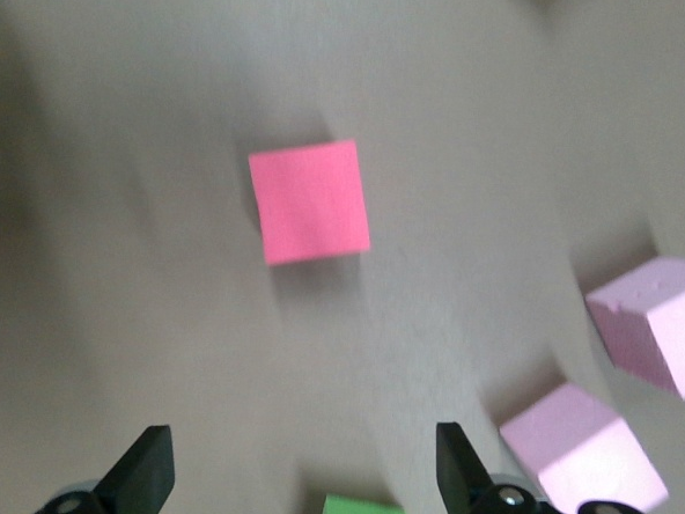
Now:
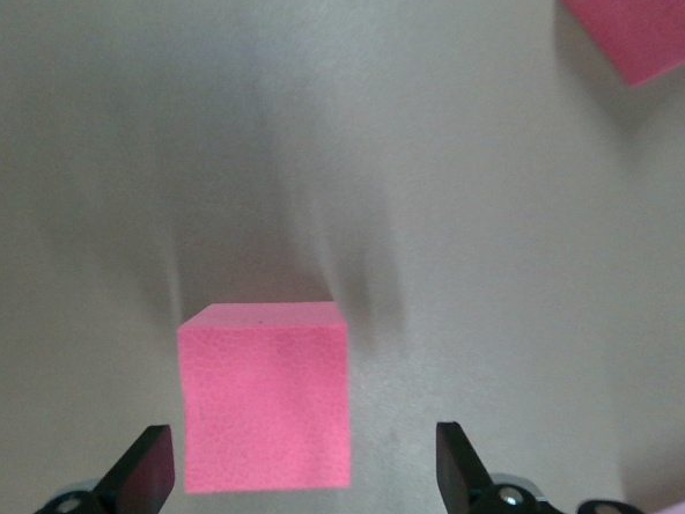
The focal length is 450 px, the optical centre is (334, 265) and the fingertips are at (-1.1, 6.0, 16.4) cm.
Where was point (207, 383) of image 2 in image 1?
[272, 192]
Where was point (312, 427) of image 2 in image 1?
[340, 210]
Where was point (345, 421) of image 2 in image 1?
[361, 204]
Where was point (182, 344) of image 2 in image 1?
[253, 167]
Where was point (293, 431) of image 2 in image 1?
[328, 216]
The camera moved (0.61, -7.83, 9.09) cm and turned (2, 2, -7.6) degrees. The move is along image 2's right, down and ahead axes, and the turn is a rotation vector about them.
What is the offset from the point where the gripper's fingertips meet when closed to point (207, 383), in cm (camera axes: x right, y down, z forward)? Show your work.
Same point in image 1: (272, 192)
Lens distortion: small
Corrected for the turn = (272, 192) rotated by (-2, -2, 7.6) degrees = (266, 199)
Disparity in y = 199 - 383 = -184 px
Pixels from centre = 199 - 265 = -66 px
Depth = (focal length · move down - pixels from centre · move ahead) / disparity = (450 · (-7.83) - (-66) · 9.09) / (-184) = (-3523.5 - (-599.94)) / (-184) = -2923.56 / (-184) = 15.9 cm
Right of the camera = (x - centre x) · depth / focal length = (207 - 334) · 15.9 / 450 = -4.5 cm
Down from the camera = (y - centre y) · depth / focal length = (383 - 265) · 15.9 / 450 = 4.2 cm
From the fingertips = (right, down, depth) - fingertips = (-4.5, 4.2, 15.9) - (-1.1, 6.0, 16.4) = (-3.4, -1.8, -0.5) cm
Between the fingers? no
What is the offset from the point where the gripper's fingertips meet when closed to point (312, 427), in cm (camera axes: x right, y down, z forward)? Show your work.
Same point in image 1: (340, 210)
Lens distortion: small
Corrected for the turn = (340, 210) rotated by (-2, -2, 7.6) degrees = (330, 226)
Disparity in y = 226 - 427 = -201 px
Pixels from centre = 226 - 265 = -39 px
Depth = (focal length · move down - pixels from centre · move ahead) / disparity = (450 · (-7.83) - (-39) · 9.09) / (-201) = (-3523.5 - (-354.51)) / (-201) = -3168.99 / (-201) = 15.8 cm
Right of the camera = (x - centre x) · depth / focal length = (312 - 334) · 15.8 / 450 = -0.8 cm
Down from the camera = (y - centre y) · depth / focal length = (427 - 265) · 15.8 / 450 = 5.7 cm
From the fingertips = (right, down, depth) - fingertips = (-0.8, 5.7, 15.8) - (-1.1, 6.0, 16.4) = (0.3, -0.3, -0.6) cm
Between the fingers? yes
